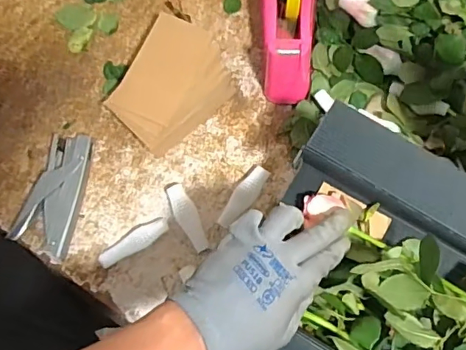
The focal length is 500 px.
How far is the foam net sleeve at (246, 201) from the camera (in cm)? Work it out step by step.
Opposite edges: (264, 168), (220, 227)
Real size: about 9.3 cm
Size in pixels = sqrt((264 - 220)^2 + (227 - 168)^2) = 74 px
Depth = focal length * real size / size in pixels = 500 * 9.3 / 74 = 62.8 cm
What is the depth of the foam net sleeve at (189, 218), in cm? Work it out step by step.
Opposite edges: (168, 186), (206, 250)
Real size: about 9.3 cm
Size in pixels = sqrt((206 - 168)^2 + (250 - 186)^2) = 74 px
Depth = focal length * real size / size in pixels = 500 * 9.3 / 74 = 62.8 cm
